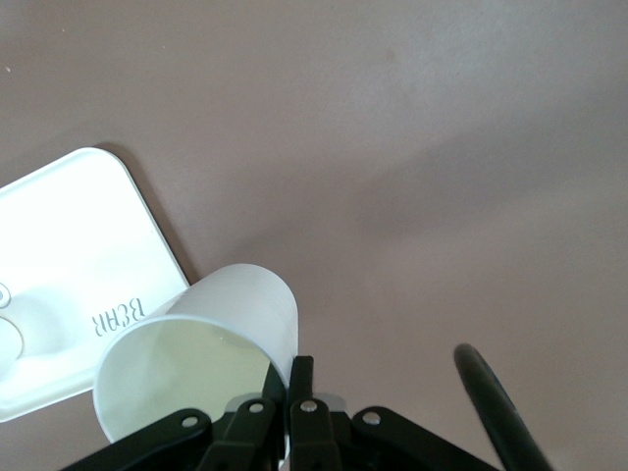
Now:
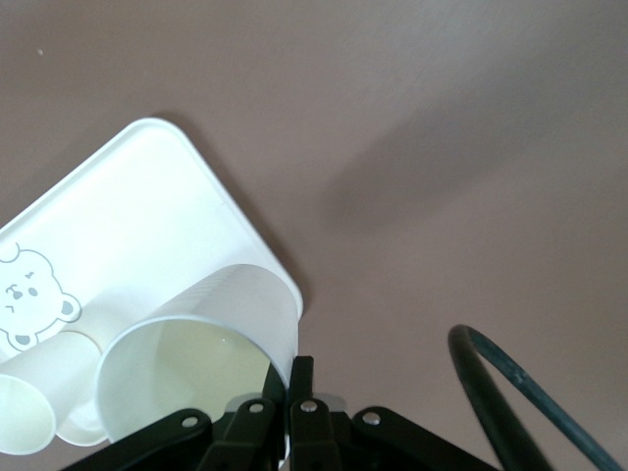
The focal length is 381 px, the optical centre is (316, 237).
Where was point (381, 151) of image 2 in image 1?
[293, 212]
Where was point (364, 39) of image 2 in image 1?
[290, 116]
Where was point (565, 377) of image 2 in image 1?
hidden
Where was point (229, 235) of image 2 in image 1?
[152, 258]
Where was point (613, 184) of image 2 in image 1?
[488, 277]
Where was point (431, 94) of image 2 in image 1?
[342, 172]
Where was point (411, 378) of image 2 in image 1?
hidden
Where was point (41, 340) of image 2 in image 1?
out of view
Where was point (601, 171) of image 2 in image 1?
[478, 263]
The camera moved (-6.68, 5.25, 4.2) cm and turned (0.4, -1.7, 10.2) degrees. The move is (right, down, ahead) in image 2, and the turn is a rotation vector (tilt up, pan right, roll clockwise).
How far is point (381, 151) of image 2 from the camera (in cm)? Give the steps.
Same point in image 1: (293, 212)
Lens distortion: small
Without the rotation = (293, 212) rotated by (-0.4, 1.7, -10.2) degrees = (300, 218)
Shift in x = 300 - 381 = -81 px
Pixels from centre = 300 - 316 = -16 px
Depth = (focal length * move right - pixels from centre * move ahead) / shift = (381 * (-6.68) - (-16) * 4.2) / (-81) = (-2545.08 - (-67.2)) / (-81) = -2477.88 / (-81) = 30.6 cm
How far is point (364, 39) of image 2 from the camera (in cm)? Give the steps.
Same point in image 1: (290, 116)
Lens distortion: small
Without the rotation = (290, 116) rotated by (-0.4, 1.7, -10.2) degrees = (281, 125)
Shift in y = 125 - 39 = 86 px
Pixels from centre = 125 - 237 = -112 px
Depth = (focal length * move down - pixels from centre * move ahead) / shift = (381 * 5.25 - (-112) * 4.2) / 86 = (2000.25 - (-470.4)) / 86 = 2470.65 / 86 = 28.7 cm
